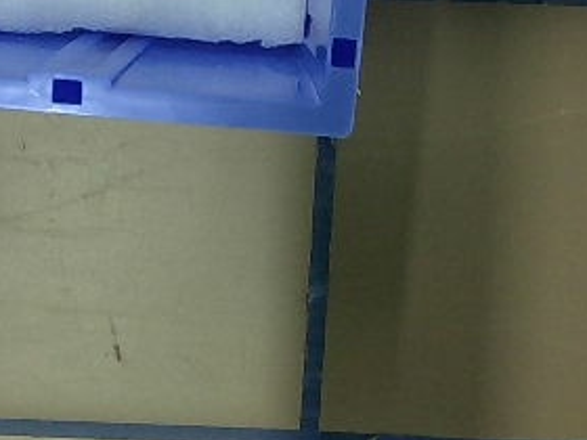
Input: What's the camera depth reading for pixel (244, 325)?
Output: 508 mm
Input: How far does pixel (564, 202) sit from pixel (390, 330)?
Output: 109 mm
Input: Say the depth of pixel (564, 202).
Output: 498 mm
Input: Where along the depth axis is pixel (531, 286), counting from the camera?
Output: 510 mm
